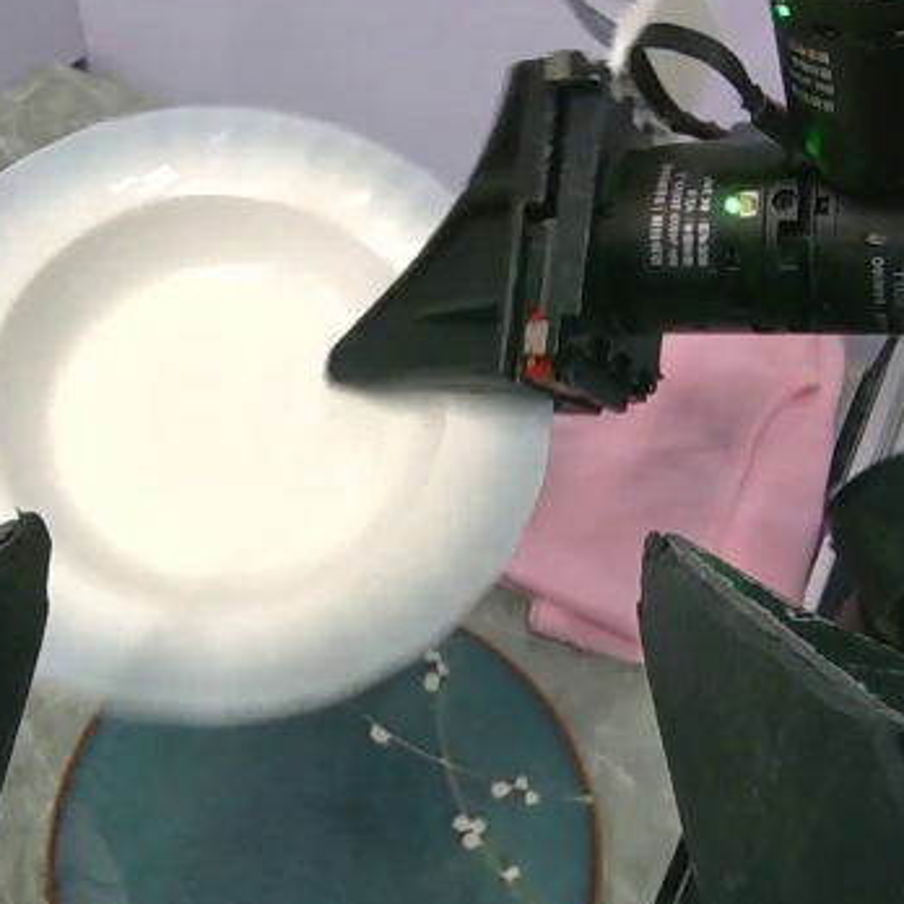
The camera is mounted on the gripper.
Operator: To put the teal plate at (367, 871) at the outermost white plate at (102, 351), which way in the frame must it move? Answer with up or down.
Robot: up
Operator: Toward the teal plate at (367, 871): must the outermost white plate at (102, 351) shift left or right in the frame?
Robot: right
